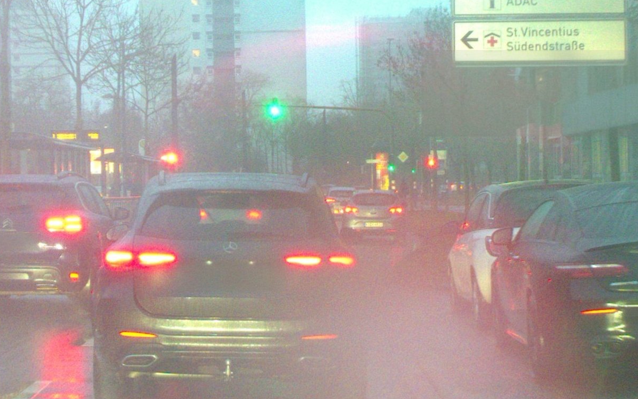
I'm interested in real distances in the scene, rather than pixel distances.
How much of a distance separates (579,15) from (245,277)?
17976 millimetres

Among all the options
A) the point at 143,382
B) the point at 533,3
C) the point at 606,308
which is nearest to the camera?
the point at 143,382

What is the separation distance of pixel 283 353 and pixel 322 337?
26 cm

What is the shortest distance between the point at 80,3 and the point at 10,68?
65.6ft

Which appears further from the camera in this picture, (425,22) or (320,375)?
(425,22)

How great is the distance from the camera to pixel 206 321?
11.3 metres

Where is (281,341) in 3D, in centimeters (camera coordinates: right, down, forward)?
(-23, 88, 1132)

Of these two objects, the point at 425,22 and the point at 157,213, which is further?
the point at 425,22

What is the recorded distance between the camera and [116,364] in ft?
37.0

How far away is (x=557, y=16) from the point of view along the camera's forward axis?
28.4 meters

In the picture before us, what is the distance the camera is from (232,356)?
1125 centimetres

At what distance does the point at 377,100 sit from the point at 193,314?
57.3ft

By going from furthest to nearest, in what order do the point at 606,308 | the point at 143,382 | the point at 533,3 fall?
1. the point at 533,3
2. the point at 606,308
3. the point at 143,382

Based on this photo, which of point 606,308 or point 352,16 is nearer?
point 606,308

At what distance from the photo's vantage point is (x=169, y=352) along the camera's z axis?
11.3 m

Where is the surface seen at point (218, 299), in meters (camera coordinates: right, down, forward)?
(-0.63, 0.62, 11.33)

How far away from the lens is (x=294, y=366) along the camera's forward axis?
11297 millimetres

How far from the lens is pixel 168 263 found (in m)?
11.3

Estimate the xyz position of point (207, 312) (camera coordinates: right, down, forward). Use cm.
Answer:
(-69, 69, 1129)

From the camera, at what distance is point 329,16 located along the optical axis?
28.6 m

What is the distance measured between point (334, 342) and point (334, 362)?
0.12 metres

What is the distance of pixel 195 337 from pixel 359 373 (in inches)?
40.9

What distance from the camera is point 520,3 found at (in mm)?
28372
